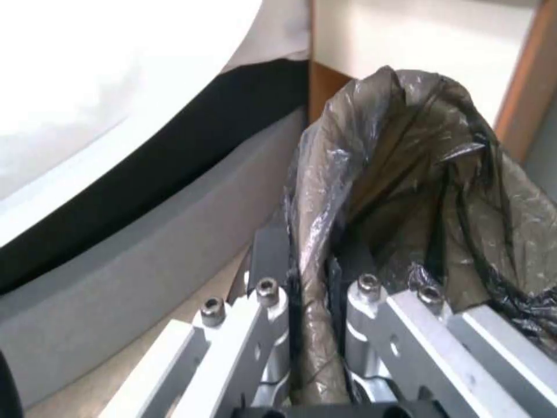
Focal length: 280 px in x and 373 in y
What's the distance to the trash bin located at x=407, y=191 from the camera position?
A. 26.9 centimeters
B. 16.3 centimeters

B

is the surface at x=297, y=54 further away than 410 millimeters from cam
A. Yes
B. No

A

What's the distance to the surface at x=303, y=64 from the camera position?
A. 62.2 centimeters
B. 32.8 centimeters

A

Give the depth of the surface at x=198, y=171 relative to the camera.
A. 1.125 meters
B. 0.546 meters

B

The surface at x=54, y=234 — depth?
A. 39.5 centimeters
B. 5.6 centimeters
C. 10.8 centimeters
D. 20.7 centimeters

A

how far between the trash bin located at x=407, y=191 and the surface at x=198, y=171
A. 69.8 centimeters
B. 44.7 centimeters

B

